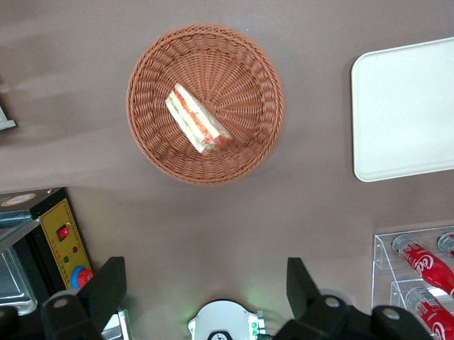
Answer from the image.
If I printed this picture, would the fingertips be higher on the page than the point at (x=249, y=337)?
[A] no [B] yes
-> [B] yes
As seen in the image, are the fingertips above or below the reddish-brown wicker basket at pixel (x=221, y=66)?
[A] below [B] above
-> [A] below
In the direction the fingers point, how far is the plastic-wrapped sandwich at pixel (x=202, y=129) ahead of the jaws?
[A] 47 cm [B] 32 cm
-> [B] 32 cm
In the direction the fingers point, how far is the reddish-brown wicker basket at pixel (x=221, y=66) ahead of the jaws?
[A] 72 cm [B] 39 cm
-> [B] 39 cm
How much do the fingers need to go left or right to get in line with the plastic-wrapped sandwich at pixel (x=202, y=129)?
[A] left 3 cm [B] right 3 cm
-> [A] left 3 cm
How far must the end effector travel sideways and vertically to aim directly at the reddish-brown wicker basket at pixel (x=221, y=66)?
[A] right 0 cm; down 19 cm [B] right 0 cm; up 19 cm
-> [B] right 0 cm; up 19 cm
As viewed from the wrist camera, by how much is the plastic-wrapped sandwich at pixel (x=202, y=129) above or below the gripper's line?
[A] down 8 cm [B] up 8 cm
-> [B] up 8 cm
